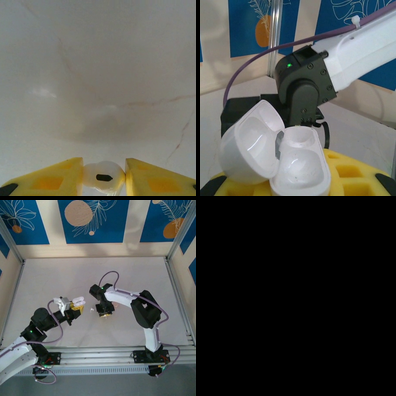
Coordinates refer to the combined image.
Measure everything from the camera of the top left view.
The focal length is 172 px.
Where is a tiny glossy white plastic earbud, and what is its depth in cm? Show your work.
Location: (102, 176)
Edges: (96, 189), (120, 166)
Apparent size = √((120 - 96)² + (189 - 166)²) = 33 px
True size ≈ 1.6 cm
Depth = focal length × true size / apparent size = 172 × 1.6 / 33 = 8.3 cm
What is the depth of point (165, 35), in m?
0.07
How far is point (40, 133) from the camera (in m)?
0.10
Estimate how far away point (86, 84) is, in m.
0.08
